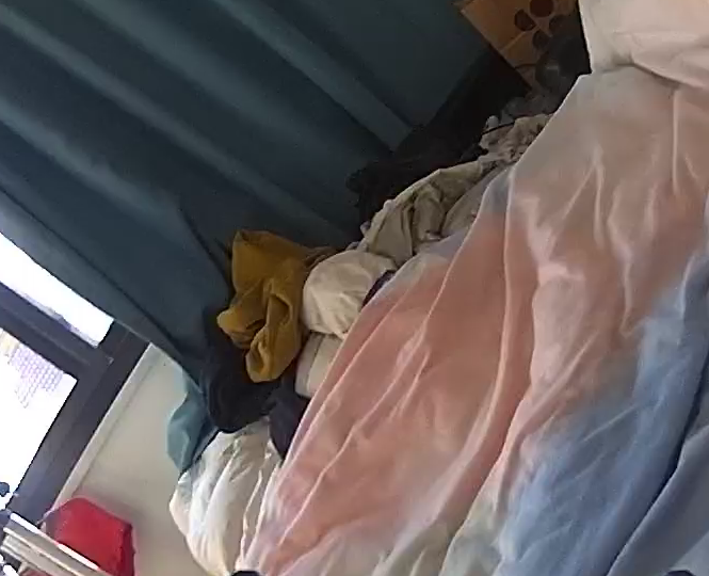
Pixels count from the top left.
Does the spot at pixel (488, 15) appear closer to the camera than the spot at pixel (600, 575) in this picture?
No.

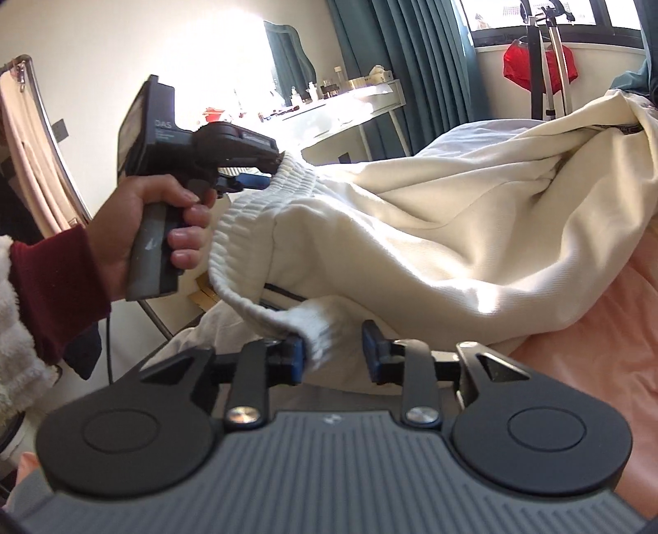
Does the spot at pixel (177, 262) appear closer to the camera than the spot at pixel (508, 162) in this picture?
Yes.

